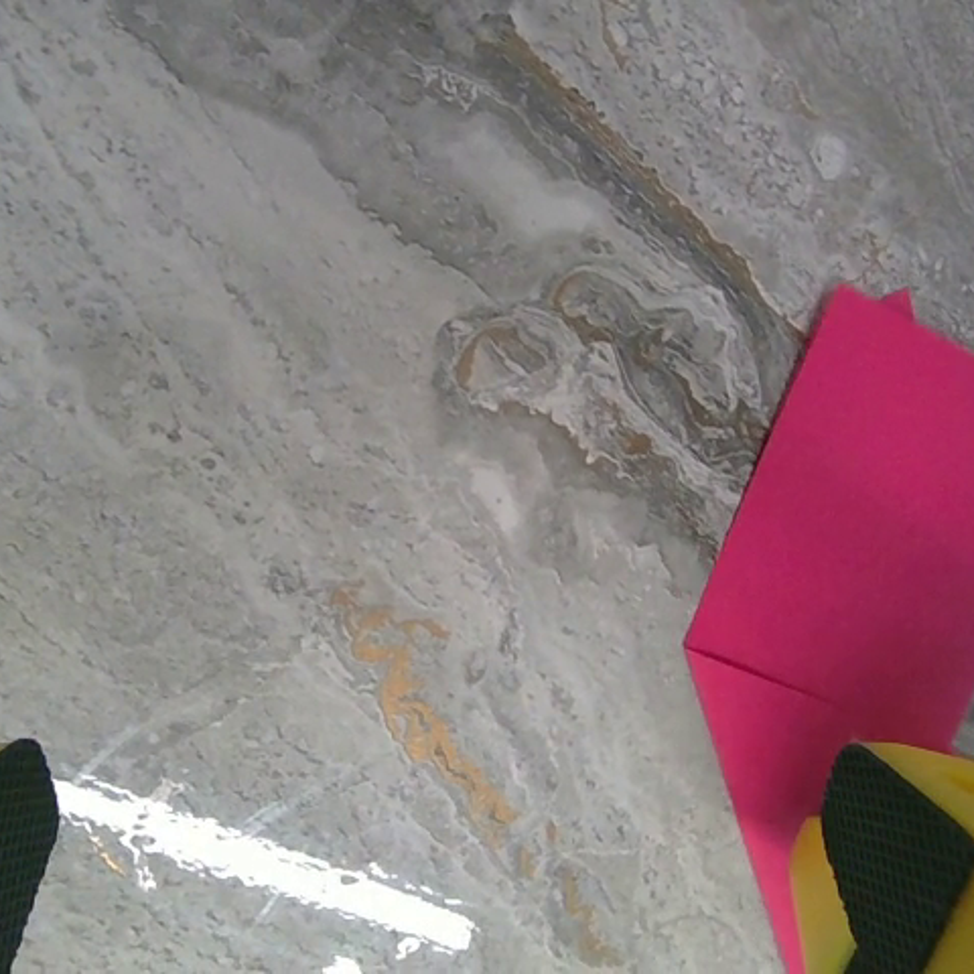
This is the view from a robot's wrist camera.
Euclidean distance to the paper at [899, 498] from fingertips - 174 millimeters
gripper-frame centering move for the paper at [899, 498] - 123 millimeters right / 21 millimeters down
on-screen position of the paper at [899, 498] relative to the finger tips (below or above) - above
